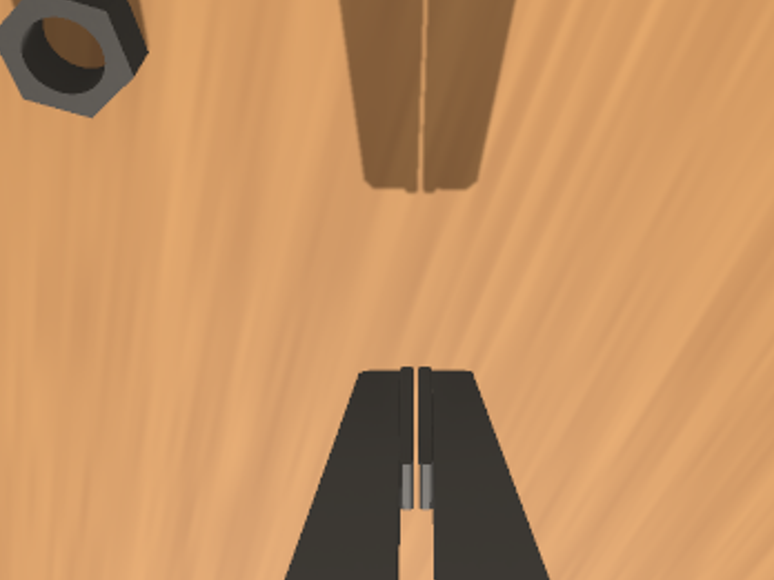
Can you confirm the jaws are lined up with point (345, 172) to within 50 mm? -> yes
Can you confirm the jaws are lined up with point (230, 438) to within 21 mm? -> no
Can you confirm the jaws are lined up with the nut @ (52, 70) to within 40 mm? -> no
What is the remaining forward travel for the fingers to reach the nut @ (52, 70)? Reply in plain English. -> About 15 mm along the axis.
Give the depth of point (345, 172) relative to the camera. Reply in plain English. -> The camera is 137 mm from point (345, 172).
How deep is point (230, 438) relative to the fingertips, in the gripper's pointing direction? Reply in plain English. -> About 17 mm.
